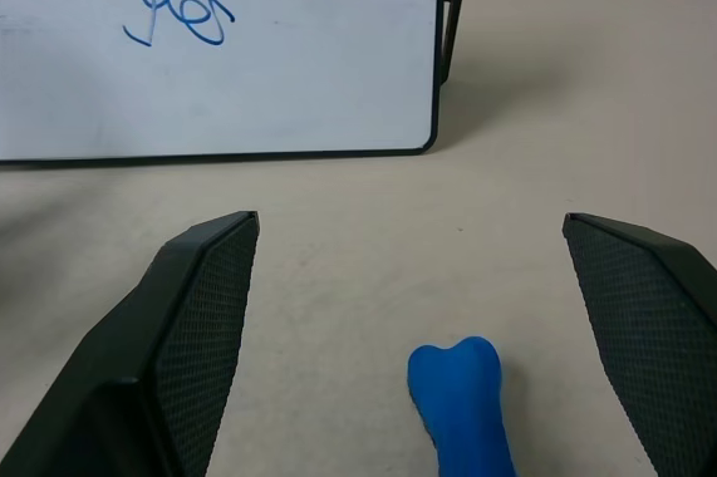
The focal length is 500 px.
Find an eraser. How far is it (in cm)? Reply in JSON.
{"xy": [462, 401], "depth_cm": 16.7}
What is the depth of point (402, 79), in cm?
27.2
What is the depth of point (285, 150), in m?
0.284
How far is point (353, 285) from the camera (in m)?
0.225
